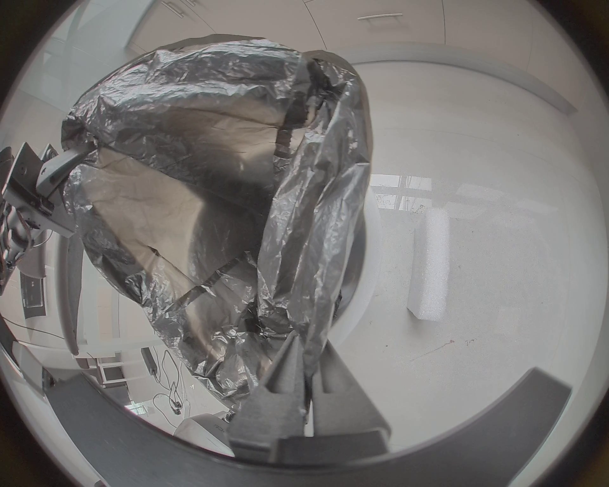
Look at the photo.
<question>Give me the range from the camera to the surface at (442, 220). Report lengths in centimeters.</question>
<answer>20.3</answer>
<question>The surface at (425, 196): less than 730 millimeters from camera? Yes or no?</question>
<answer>yes</answer>
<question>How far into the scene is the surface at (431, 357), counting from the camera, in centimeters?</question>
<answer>23.4</answer>
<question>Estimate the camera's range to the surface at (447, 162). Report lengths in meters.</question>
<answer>0.286</answer>
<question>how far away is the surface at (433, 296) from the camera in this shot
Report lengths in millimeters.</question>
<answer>188</answer>
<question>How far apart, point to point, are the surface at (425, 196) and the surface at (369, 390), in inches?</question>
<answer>17.2</answer>
